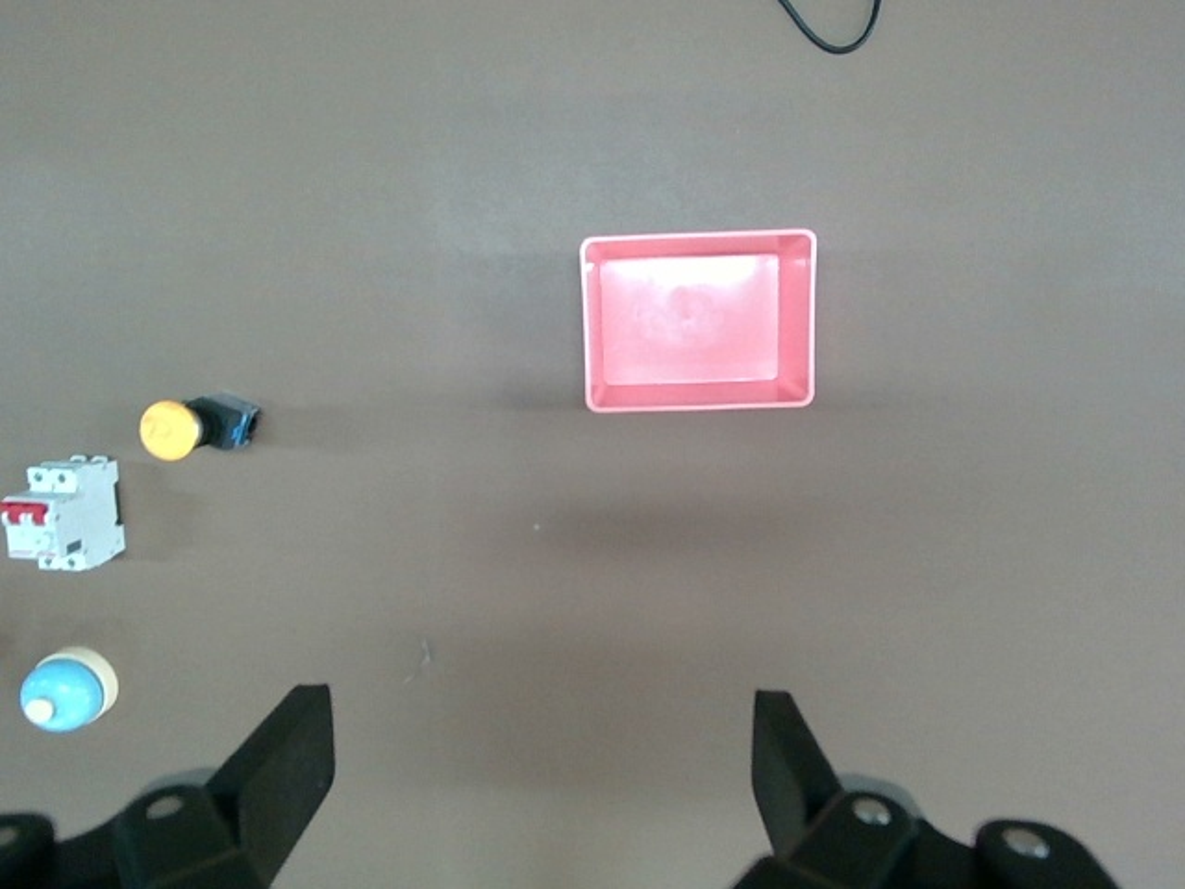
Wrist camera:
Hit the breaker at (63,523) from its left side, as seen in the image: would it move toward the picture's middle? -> Yes.
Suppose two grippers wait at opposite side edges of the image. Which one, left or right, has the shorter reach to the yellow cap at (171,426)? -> Left.
